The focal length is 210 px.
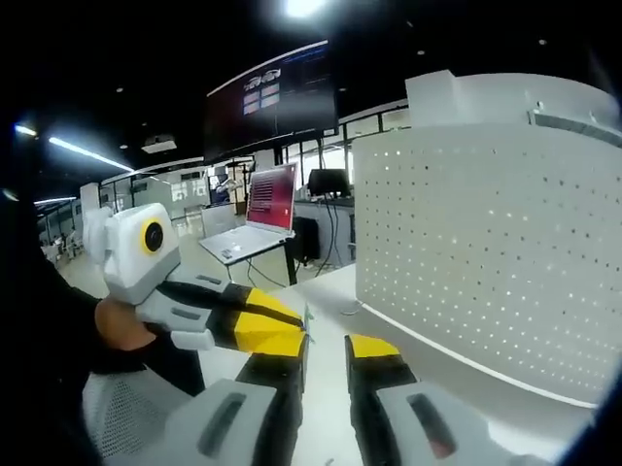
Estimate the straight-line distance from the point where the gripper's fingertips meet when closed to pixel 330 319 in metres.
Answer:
0.326

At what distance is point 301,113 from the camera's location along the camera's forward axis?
52.7 centimetres

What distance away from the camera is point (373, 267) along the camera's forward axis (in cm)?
41.2

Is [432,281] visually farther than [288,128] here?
No

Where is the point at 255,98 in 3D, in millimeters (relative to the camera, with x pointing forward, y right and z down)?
(572, -243, -495)

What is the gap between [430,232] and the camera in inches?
11.35

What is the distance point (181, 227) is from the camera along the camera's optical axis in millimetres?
4141

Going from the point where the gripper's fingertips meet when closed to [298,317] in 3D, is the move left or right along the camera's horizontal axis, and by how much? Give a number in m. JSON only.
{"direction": "left", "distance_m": 0.030}

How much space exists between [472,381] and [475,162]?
332 mm

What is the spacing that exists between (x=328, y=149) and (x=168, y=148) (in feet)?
12.575

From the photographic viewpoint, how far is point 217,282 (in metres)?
0.156

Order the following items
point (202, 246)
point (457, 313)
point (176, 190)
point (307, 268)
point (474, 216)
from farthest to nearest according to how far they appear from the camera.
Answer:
point (176, 190)
point (307, 268)
point (202, 246)
point (457, 313)
point (474, 216)

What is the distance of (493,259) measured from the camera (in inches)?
8.09

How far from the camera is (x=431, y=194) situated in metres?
0.273

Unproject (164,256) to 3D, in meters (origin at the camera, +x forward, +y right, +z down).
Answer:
(0.133, -0.133, 0.015)

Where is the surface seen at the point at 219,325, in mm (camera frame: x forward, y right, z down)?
(119, -72, 60)

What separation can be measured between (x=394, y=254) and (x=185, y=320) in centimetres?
33.7

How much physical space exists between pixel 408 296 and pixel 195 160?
5.550 metres

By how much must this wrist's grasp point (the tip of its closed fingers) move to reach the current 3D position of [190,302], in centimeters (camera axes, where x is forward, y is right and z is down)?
(0.6, -11.7, -0.5)

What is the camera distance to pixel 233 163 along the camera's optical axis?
4817 mm

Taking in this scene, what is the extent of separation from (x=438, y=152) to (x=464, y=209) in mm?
88

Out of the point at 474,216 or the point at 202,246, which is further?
the point at 202,246

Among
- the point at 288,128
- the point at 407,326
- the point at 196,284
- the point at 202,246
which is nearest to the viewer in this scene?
the point at 196,284

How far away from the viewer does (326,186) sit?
285.7 cm

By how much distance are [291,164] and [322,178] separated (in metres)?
2.227

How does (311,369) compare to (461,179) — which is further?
(311,369)

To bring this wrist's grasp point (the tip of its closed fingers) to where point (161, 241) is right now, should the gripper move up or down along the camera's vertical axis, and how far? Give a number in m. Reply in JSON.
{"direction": "up", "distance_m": 0.053}
